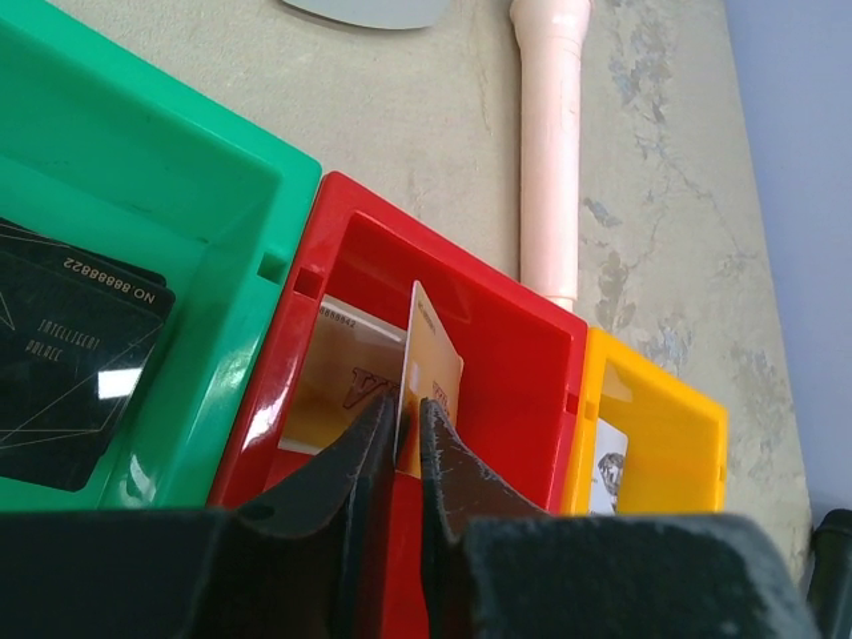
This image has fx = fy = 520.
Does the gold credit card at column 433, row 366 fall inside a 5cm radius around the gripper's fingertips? yes
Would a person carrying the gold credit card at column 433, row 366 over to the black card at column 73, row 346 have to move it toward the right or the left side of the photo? left
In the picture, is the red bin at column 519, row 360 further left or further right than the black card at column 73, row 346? right
